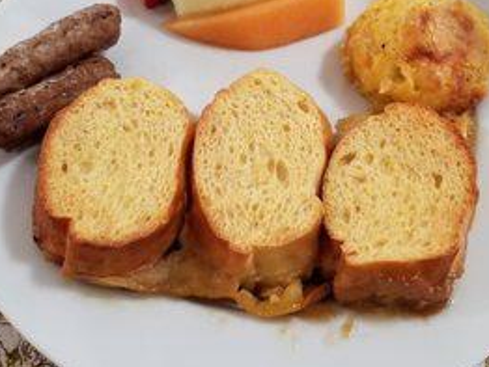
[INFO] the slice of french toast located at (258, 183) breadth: 2 inches.
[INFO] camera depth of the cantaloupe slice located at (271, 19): 19 inches.
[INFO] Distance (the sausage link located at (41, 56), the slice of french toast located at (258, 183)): 4 inches.
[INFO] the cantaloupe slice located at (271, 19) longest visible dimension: 3 inches.
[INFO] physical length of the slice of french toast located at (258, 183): 3 inches.
